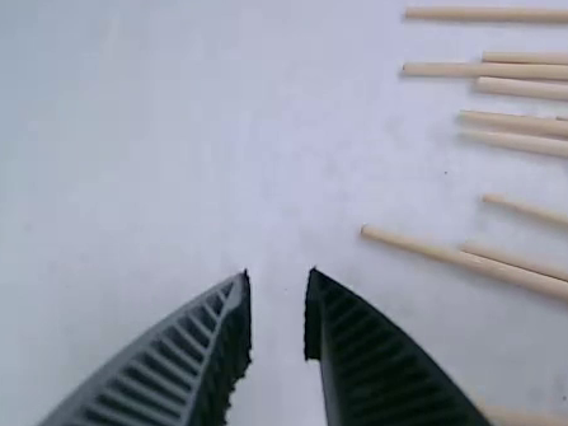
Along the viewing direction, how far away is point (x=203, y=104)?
approx. 28.5 centimetres
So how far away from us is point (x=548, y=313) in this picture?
approx. 19.1 centimetres
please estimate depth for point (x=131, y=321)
approx. 23.3 centimetres
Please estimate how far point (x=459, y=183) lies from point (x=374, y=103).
approx. 5.7 centimetres
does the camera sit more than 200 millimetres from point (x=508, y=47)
yes
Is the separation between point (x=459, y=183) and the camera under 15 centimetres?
no
